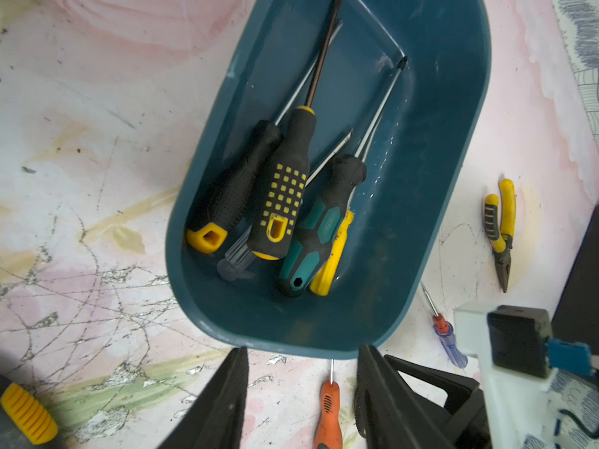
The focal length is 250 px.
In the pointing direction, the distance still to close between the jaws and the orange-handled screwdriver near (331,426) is 6cm.
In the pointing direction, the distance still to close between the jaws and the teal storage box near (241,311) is 5cm.
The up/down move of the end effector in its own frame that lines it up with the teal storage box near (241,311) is 2cm down.
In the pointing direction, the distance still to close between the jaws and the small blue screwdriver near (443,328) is 15cm.
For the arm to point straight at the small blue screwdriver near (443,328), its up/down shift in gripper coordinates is 16cm down.
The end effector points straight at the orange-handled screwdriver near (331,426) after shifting 3cm to the right and 18cm down.
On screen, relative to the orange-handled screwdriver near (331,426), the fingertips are higher.
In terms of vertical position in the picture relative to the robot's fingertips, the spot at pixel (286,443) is further down.
